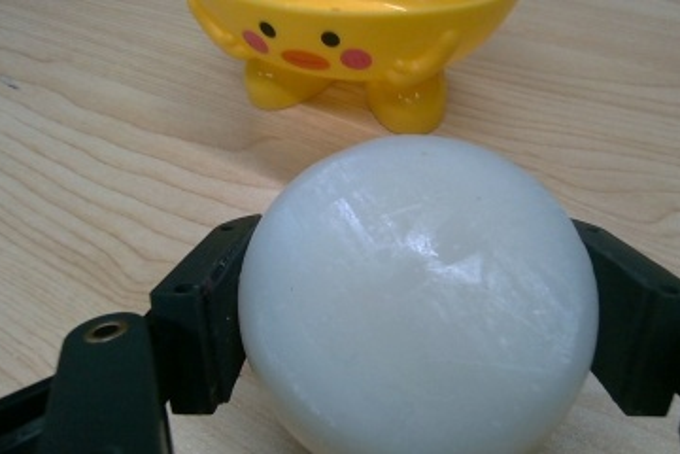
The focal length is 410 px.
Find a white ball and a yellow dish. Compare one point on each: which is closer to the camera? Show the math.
White ball: at (418, 297), depth ≈ 6.8 cm
Yellow dish: at (310, 42), depth ≈ 12.7 cm
Comparison: 6.8 < 12.7
Closer: white ball
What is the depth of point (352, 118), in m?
0.17
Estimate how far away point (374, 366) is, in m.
0.07
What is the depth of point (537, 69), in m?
0.18
